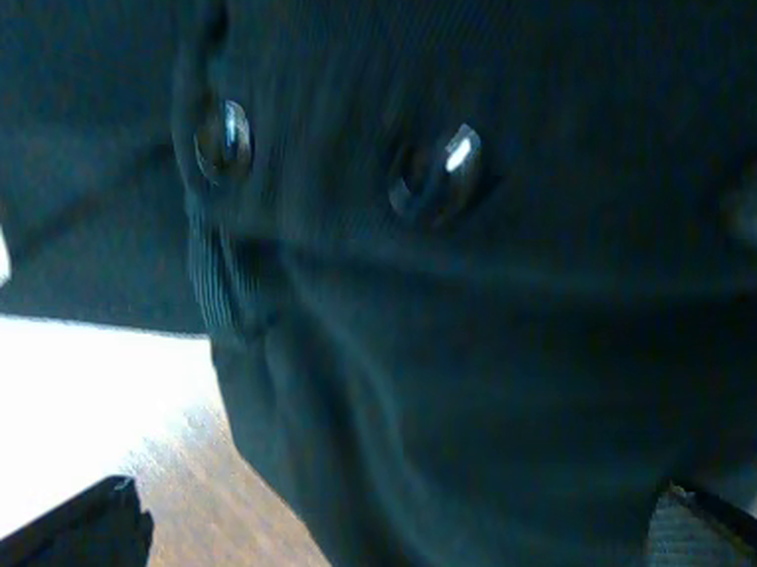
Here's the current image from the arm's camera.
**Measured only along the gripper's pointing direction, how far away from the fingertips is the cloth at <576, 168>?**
1.8 inches

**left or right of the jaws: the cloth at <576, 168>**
right

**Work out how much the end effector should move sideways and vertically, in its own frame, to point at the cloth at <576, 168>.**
right by 1.3 inches and up by 1.6 inches

